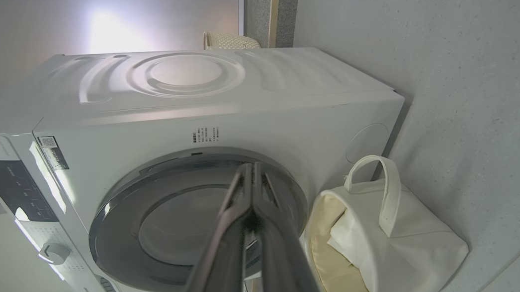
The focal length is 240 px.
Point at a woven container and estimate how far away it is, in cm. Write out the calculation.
Location: (228, 41)
Opposite edges: (203, 40), (256, 40)
Apparent size = 256 − 203 = 53 px
True size ≈ 20.1 cm
Distance from the camera = focal length × true size / apparent size = 240 × 20.1 / 53 = 91.0 cm
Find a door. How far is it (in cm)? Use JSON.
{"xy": [126, 236], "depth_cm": 48.4}
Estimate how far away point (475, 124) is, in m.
0.388
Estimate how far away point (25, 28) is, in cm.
90.2
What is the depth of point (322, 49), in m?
0.748
